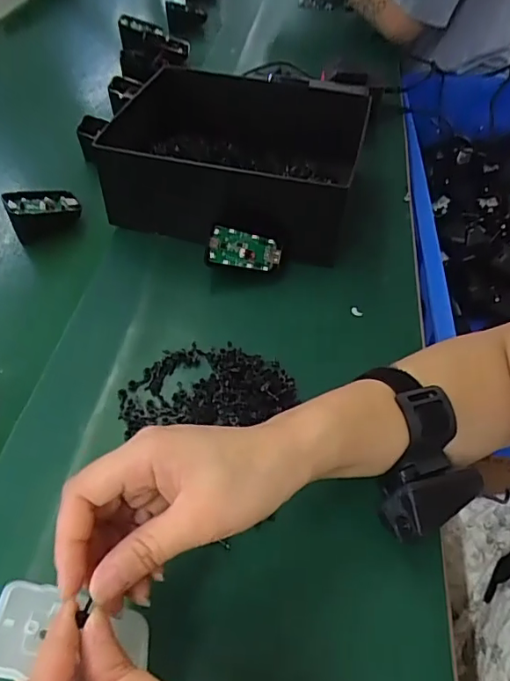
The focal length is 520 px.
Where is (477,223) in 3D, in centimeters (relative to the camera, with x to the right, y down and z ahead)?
(31.3, -16.4, 72.7)

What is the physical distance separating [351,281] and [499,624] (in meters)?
0.297

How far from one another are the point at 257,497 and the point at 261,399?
14.2 cm

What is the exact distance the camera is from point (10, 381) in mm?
402

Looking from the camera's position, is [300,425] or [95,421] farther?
[95,421]

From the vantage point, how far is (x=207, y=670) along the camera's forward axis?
28.5 centimetres

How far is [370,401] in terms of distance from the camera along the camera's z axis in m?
0.295

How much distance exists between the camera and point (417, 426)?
0.300 metres

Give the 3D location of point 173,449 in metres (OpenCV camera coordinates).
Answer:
(-0.038, 0.050, 0.239)

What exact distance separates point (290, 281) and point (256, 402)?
0.139 meters

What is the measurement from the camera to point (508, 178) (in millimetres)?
761

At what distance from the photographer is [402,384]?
0.314 meters

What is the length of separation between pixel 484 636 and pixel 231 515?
26.4 cm

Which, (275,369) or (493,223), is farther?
(493,223)

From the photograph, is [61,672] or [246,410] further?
[246,410]

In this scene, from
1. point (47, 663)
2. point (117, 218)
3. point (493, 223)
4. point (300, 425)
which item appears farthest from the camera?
point (493, 223)

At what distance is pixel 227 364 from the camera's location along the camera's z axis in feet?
1.318

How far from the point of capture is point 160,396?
39.0 cm

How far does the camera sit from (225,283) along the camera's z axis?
46.2 cm

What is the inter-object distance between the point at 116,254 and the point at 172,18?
1.972ft

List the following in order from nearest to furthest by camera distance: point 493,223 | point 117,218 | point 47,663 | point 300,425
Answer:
point 47,663
point 300,425
point 117,218
point 493,223

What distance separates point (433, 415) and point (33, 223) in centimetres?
41.1

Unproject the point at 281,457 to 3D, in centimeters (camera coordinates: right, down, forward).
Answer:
(1.3, 5.7, 25.4)
